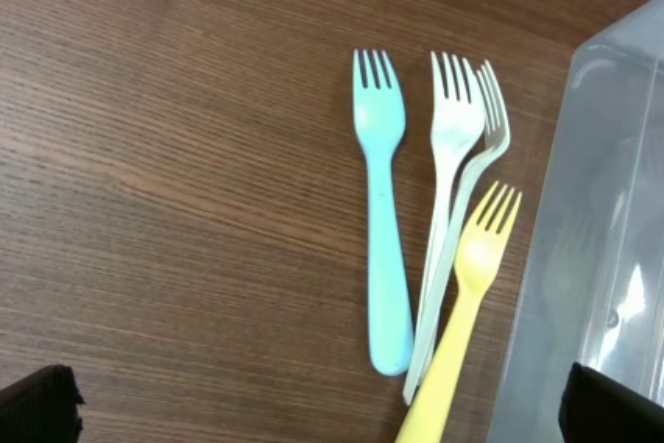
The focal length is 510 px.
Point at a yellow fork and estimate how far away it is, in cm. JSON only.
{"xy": [488, 225], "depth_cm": 25.9}
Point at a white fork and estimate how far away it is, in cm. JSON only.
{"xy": [496, 116], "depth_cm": 24.9}
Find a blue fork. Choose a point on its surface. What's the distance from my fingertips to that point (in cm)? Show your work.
Where the fingertips would meet: at (317, 391), depth ≈ 9.5 cm
Blue fork: at (377, 102), depth ≈ 24.3 cm
Forward = object depth - fingertip depth = 24.3 - 9.5 = 14.8 cm
Right of the fingertips ≈ 2.7 cm
Down from the fingertips ≈ -8.6 cm
Straight-line distance = √(forward² + right² + down²) = √(14.8² + 2.7² + (-8.6)²) = 17.3 cm
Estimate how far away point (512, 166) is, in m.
0.269
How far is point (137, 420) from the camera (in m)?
0.218
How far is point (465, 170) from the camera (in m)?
0.252
